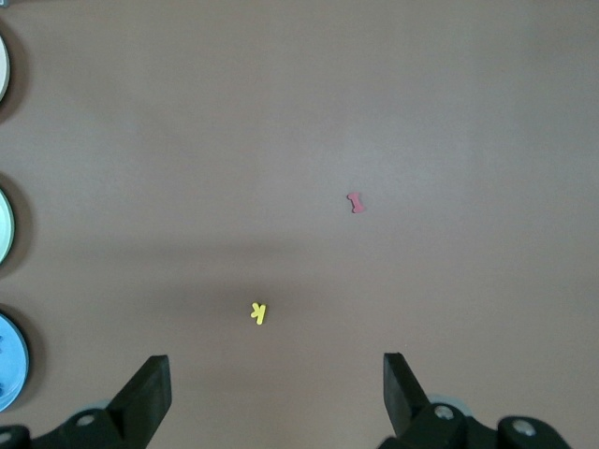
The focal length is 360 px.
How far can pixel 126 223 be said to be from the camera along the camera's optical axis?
1.984 ft

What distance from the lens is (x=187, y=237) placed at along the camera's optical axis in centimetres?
60.2

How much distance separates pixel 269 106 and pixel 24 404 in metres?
0.672

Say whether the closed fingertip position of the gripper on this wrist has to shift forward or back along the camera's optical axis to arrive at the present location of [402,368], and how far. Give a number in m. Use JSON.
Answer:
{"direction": "back", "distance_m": 0.034}

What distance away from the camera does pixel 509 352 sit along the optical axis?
594 mm

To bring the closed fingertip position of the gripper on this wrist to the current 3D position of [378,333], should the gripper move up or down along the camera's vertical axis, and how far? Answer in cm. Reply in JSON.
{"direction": "down", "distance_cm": 11.9}

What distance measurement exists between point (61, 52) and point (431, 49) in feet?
1.969

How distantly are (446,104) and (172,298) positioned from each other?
0.550 meters

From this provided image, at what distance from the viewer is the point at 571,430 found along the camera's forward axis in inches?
23.58

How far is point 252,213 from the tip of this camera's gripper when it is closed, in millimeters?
444

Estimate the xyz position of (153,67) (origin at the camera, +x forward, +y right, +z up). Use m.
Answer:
(0.585, -0.240, 0.258)

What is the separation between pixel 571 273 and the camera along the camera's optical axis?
1.907 feet

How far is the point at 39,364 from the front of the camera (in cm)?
62.8

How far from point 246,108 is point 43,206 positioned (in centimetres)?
38.3

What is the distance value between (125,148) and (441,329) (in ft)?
1.974

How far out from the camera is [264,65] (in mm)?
578

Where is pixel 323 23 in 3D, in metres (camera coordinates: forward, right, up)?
(0.570, 0.034, 0.320)

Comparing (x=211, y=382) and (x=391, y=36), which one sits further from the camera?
(x=211, y=382)

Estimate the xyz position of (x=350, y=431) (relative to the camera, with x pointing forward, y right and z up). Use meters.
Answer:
(0.614, 0.084, -0.352)

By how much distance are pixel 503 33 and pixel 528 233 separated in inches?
12.51

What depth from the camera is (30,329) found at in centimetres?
62.4

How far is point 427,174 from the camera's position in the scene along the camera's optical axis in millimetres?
579

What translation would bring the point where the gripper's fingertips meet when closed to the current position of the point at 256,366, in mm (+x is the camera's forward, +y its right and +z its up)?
(449, -65, -178)

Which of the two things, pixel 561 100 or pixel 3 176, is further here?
pixel 3 176
